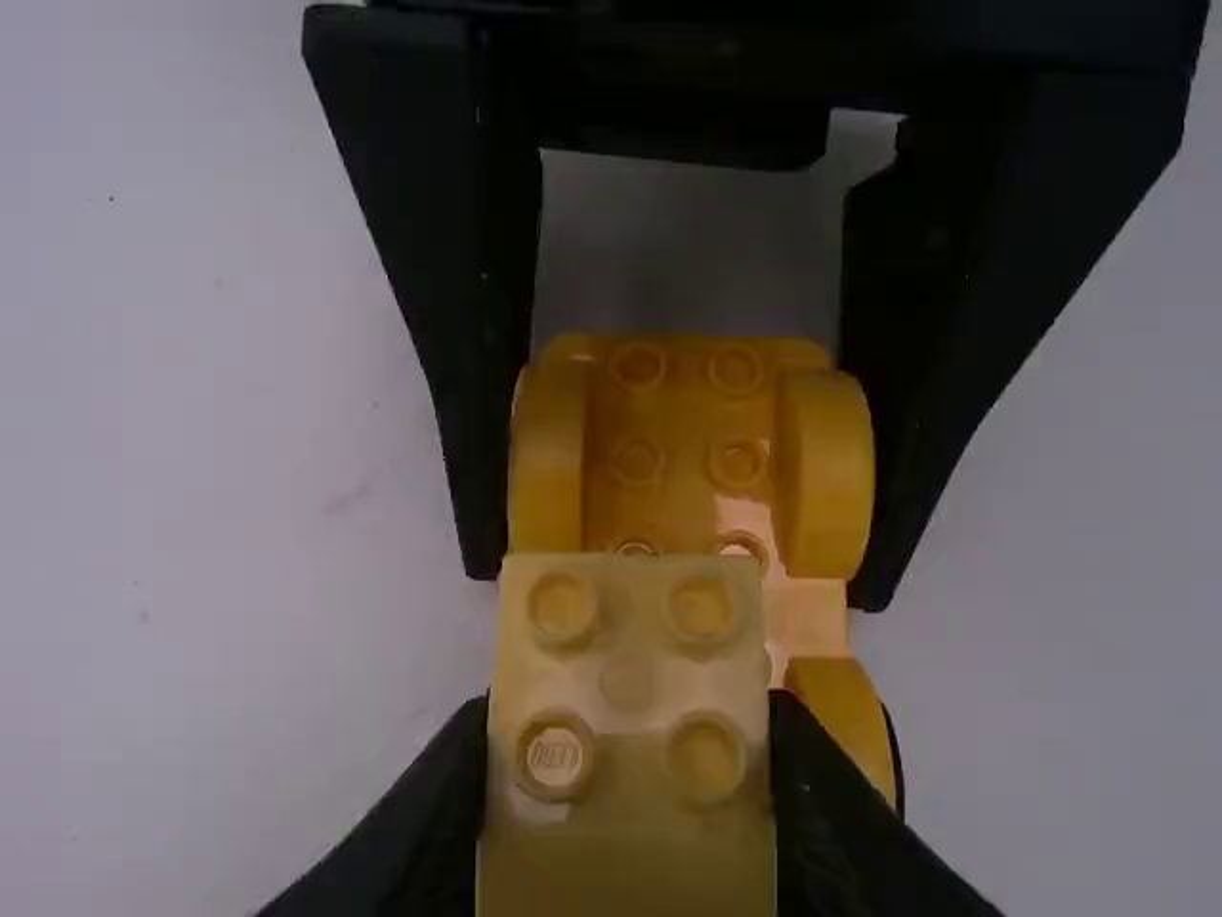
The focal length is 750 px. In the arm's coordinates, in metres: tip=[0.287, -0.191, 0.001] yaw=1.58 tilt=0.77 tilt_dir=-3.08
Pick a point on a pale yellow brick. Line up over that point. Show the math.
Pale yellow brick: at (631, 671)
Where the gripper would land: (631, 736)
Gap right in the picture ≈ 0.001 m
Gap up in the picture ≈ 0.008 m
Picture right, in the arm's axes = (cos(yaw), sin(yaw)) = (cos(1.58), sin(1.58)) = (-0.009, 1.000)
Picture up, in the arm's axes = (-sin(yaw), cos(yaw)) = (-1.000, -0.009)
Move = gap right × picture right + gap up × picture up = 0.001 × (-0.009, 1.000) + 0.008 × (-1.000, -0.009) = (-0.008, 0.001) m
Target = tip + move = (0.287, -0.191) + (-0.008, 0.001) = (0.279, -0.190) m
Length of the move = √((-0.008)² + 0.001²) = 0.008 m
Lined up before moving (within 0.02 m)? 0.008 < 0.02, so yes
